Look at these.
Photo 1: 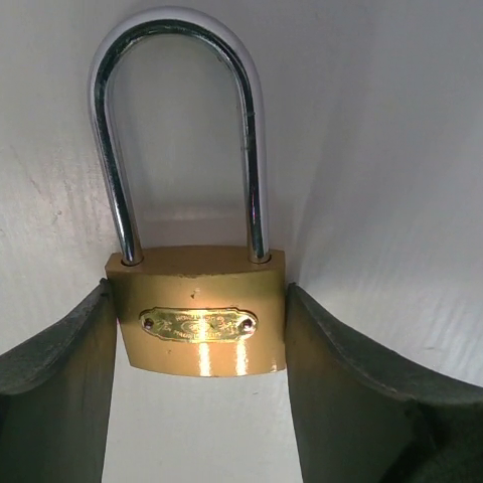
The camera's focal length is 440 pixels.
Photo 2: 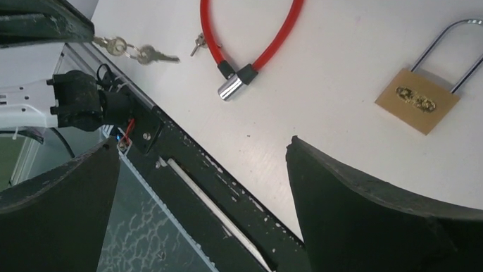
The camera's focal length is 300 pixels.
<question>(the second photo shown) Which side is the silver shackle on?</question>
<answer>right</answer>
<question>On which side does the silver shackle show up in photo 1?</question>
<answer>left</answer>
